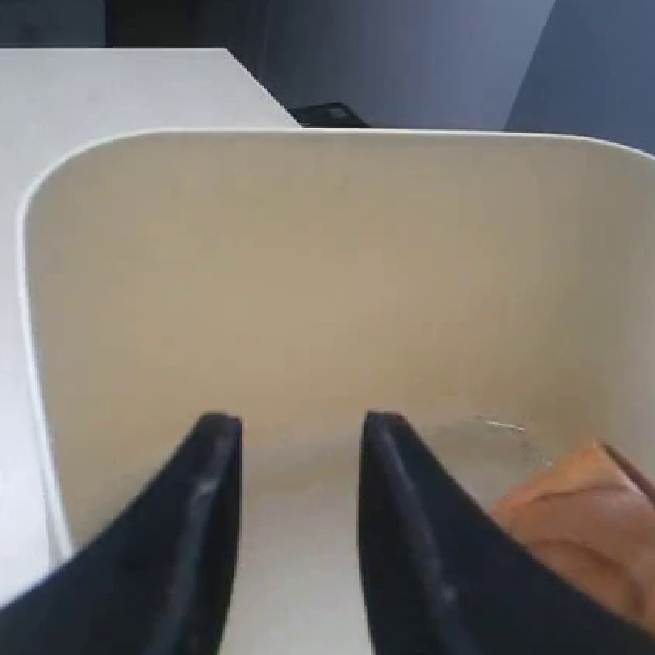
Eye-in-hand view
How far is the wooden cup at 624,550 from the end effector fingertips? Estimated at 0.140 metres.
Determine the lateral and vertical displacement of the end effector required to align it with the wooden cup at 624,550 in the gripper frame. Shift 0.091 metres right and 0.079 metres down.
